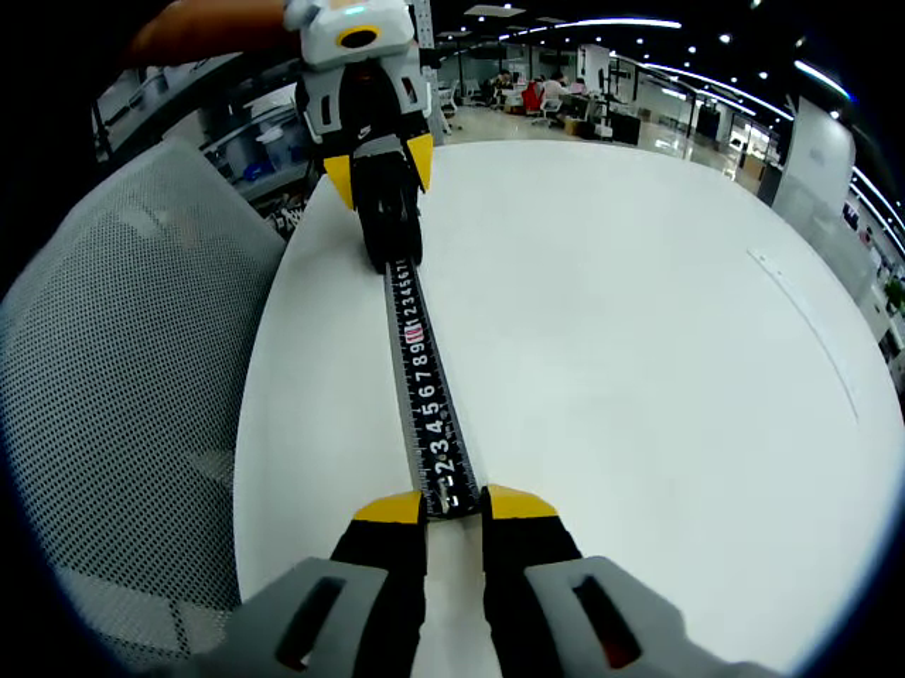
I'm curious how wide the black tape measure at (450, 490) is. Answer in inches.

1.0 in.

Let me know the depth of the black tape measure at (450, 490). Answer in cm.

11.3 cm.

